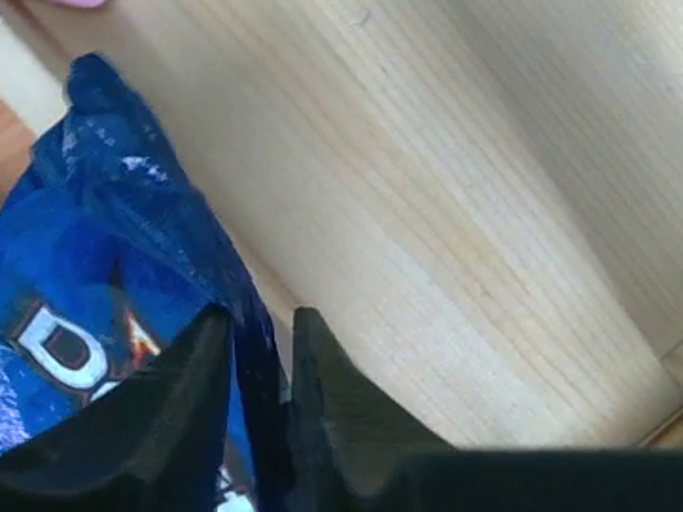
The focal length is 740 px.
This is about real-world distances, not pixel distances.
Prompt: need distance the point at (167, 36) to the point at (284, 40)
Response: I'd say 1.6 inches.

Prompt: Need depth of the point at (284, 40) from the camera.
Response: Around 9.5 inches.

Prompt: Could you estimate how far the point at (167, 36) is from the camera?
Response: About 9.5 inches.

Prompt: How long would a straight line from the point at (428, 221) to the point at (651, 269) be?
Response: My estimate is 3.0 inches.

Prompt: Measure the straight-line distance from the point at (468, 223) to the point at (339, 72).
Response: roughly 2.6 inches

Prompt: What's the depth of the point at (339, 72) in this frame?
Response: Approximately 9.6 inches.

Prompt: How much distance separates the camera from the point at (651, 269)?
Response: About 10.0 inches.

